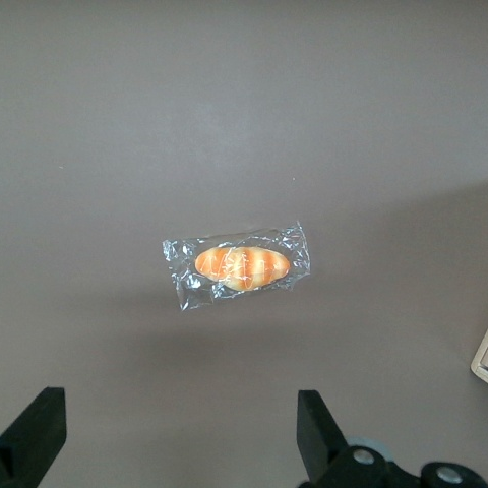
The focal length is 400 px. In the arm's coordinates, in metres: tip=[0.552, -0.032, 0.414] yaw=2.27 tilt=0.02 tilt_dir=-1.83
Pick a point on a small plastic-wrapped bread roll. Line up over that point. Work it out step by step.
Small plastic-wrapped bread roll: pixel (244, 268)
Spot straight below the gripper: (200, 242)
Gap right in the image ≈ 0.061 m
Gap up in the image ≈ -0.037 m
Image right, in the arm's axes = (cos(yaw), sin(yaw)) = (cos(2.27), sin(2.27)) = (-0.644, 0.765)
Image up, in the arm's axes = (-sin(yaw), cos(yaw)) = (-0.765, -0.644)
Move = gap right × image right + gap up × image up = 0.061 × (-0.644, 0.765) + (-0.037) × (-0.765, -0.644) = (-0.011, 0.070) m
Target = tip + move = (0.552, -0.032) + (-0.011, 0.070) = (0.541, 0.038) m
Distance to move = √((-0.011)² + 0.070²) = 0.071 m
Already lined up (within 0.02 m)? 0.071 ≥ 0.02, so no
